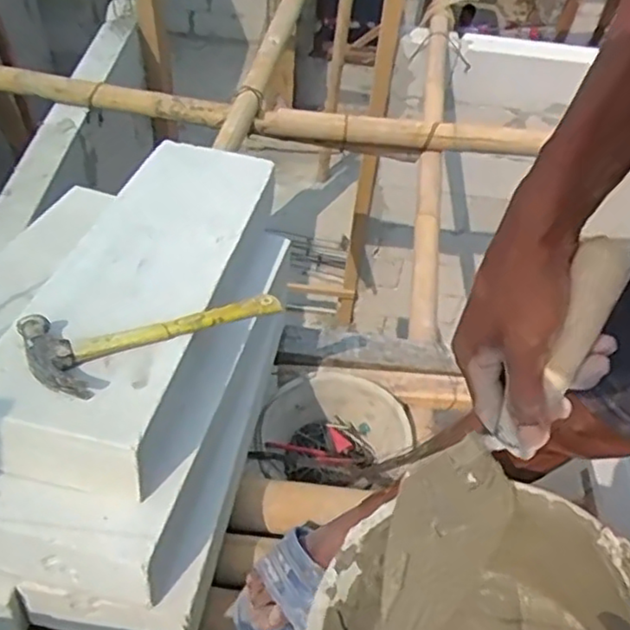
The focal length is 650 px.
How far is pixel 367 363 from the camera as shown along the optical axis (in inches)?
47.71

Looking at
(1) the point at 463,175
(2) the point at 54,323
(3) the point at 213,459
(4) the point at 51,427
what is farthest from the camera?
(1) the point at 463,175

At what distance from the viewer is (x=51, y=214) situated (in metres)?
1.009

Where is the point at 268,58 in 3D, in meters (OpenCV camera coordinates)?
(-0.123, -0.681, 1.703)

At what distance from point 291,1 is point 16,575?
5.313 ft

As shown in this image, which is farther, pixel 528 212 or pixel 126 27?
pixel 126 27

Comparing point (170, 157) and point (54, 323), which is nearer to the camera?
point (54, 323)

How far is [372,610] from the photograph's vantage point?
54.3cm

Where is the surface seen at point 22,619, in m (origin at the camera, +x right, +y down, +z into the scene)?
(-0.334, 0.347, 0.759)

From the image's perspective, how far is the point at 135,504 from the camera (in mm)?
694

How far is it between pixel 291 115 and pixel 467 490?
4.199ft

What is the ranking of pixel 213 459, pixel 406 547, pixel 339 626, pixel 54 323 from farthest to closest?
1. pixel 213 459
2. pixel 54 323
3. pixel 339 626
4. pixel 406 547

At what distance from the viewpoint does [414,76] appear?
202.2 centimetres

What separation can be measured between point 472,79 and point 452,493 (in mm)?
1795

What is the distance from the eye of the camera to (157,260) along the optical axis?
2.806ft

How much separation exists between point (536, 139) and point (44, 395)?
1391 millimetres

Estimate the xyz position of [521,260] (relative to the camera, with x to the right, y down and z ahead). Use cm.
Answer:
(12.0, -3.2, 38.1)

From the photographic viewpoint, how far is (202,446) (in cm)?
77.5

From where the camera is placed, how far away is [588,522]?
0.473 meters

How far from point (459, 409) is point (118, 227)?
0.667m

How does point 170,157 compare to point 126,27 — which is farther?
point 126,27

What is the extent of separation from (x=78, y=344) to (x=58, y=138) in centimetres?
110.7

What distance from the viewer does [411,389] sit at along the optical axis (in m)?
1.197
